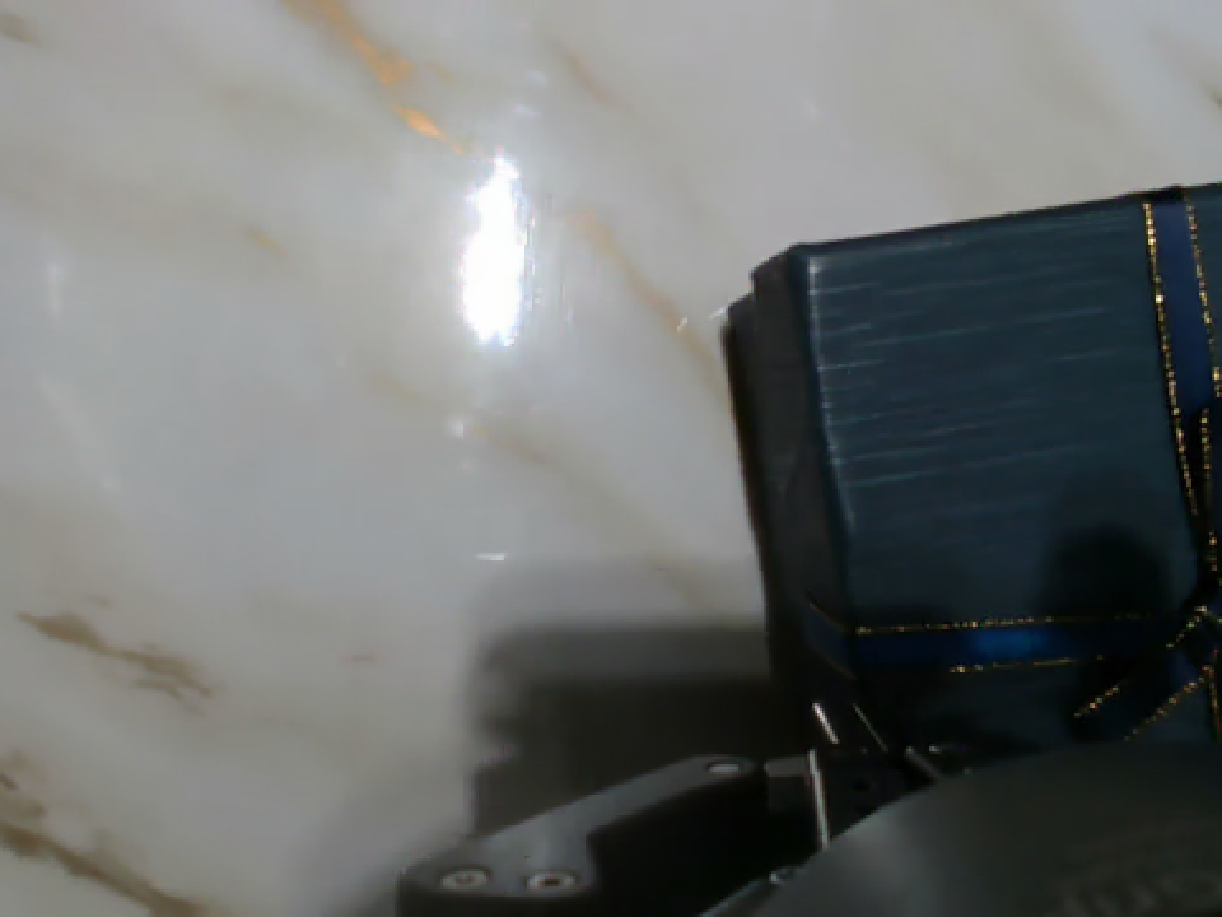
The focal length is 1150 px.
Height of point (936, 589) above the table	0.081m
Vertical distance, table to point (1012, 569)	0.084m
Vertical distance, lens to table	0.284m
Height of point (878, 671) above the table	0.079m
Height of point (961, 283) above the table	0.083m
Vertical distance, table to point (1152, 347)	0.087m
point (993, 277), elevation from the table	0.084m
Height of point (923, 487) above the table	0.081m
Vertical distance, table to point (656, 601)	0.000m
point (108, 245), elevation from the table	0.000m
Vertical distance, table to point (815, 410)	0.076m
